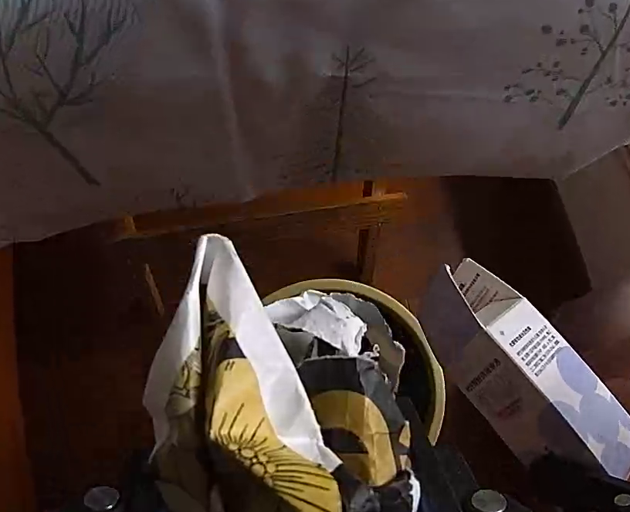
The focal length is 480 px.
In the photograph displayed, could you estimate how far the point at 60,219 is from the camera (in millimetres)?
206

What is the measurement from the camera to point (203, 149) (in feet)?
0.58

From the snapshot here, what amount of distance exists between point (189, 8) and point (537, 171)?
209mm

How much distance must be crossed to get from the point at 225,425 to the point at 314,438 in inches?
0.58

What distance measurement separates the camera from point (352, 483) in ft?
0.23

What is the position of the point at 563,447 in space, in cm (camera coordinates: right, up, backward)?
(8.7, -6.4, -13.9)

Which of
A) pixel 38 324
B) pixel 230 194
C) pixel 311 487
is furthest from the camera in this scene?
pixel 38 324

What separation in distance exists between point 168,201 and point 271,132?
6.6 centimetres

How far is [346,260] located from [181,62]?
0.64 meters

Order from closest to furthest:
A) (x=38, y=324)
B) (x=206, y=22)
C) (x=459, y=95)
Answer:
(x=206, y=22) < (x=459, y=95) < (x=38, y=324)

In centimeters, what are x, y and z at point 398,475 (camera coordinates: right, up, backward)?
(1.5, -3.8, -7.6)

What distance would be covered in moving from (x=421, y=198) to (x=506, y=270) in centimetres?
19.9

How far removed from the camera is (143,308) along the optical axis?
73.0cm

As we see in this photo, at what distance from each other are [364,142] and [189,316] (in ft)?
0.44

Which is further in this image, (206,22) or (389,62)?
(389,62)

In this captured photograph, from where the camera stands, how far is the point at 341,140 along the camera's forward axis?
0.632 feet

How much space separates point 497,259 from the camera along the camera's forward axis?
0.81m

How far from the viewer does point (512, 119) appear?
0.641 ft

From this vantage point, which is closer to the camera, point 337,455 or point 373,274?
point 337,455

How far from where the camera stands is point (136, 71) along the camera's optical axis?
0.434 feet

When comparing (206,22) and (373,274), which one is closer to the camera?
(206,22)

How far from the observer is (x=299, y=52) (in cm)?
14.2

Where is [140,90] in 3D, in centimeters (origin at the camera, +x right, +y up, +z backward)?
(-5.6, 5.4, -14.0)
